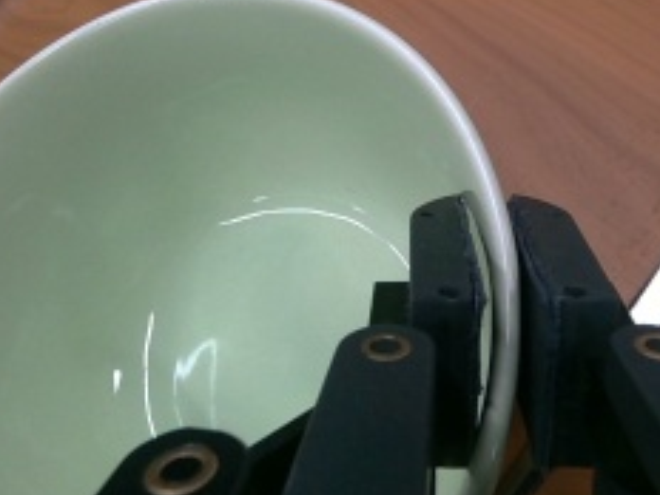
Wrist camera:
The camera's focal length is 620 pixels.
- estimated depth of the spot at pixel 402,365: 2.7 inches
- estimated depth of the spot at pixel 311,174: 6.6 inches
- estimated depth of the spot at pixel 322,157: 6.4 inches
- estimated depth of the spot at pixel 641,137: 5.3 inches
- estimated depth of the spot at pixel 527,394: 3.2 inches
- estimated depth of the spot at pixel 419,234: 3.5 inches
